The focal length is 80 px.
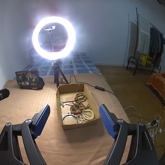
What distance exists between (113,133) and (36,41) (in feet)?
1.681

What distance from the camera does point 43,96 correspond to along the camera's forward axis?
0.450 meters

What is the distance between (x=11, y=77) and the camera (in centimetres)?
61.1

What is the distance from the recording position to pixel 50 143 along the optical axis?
222 mm

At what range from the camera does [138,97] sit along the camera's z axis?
3.081 ft

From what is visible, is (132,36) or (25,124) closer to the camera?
(25,124)

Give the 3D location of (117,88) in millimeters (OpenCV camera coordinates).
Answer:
(539, 82, 1124)

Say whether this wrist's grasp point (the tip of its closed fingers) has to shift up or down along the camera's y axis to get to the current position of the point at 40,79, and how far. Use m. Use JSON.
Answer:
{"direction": "up", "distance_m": 0.065}

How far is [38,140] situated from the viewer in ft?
0.719

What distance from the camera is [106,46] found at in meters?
1.632

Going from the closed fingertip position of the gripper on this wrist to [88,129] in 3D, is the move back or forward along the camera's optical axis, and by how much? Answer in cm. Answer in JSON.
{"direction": "forward", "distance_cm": 16.8}

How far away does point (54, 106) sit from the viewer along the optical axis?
39.2 centimetres

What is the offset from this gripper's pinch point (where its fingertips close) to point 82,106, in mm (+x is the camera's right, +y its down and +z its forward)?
(12, 80, 255)

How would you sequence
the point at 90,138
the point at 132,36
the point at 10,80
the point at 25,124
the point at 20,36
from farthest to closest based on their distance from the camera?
1. the point at 132,36
2. the point at 20,36
3. the point at 10,80
4. the point at 90,138
5. the point at 25,124

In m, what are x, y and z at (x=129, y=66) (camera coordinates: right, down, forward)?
(1.335, -0.451, 1.899)

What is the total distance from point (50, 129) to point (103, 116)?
0.955 ft

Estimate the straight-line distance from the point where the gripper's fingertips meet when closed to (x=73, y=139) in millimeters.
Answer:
227

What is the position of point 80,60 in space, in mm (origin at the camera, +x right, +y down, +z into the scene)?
(-31, -326, 1127)

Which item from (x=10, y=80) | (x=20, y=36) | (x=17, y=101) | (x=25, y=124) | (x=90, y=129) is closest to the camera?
(x=25, y=124)

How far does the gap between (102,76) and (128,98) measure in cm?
57.1

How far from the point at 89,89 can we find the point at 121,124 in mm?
460

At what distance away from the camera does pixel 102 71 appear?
158.5cm

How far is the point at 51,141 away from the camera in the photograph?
0.752 ft

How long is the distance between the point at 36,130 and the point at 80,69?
0.799m

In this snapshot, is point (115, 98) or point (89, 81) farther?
point (89, 81)

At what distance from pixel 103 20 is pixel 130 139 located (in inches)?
75.48

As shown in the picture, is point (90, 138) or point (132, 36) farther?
point (132, 36)
